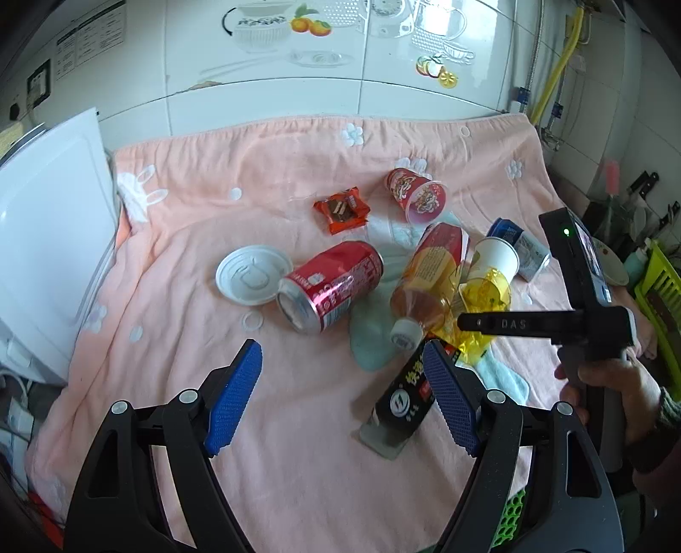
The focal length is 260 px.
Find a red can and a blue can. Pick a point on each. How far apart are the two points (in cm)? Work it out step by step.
Red can: pixel (313, 296), depth ≈ 23.0 cm
Blue can: pixel (535, 256), depth ≈ 32.3 cm
Offset in the image plane ≈ 32.5 cm
Depth offset = 32.3 − 23.0 = 9.3 cm
Straight-line distance = √(offset in the image plane² + depth offset²) = √(32.5² + 9.3²) = 33.8 cm
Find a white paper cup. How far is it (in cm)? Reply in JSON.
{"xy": [493, 252], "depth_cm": 30.6}
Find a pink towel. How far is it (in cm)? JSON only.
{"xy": [301, 484], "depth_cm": 15.9}
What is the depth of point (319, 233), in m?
0.390
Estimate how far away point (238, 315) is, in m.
0.274
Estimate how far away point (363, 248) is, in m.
0.281
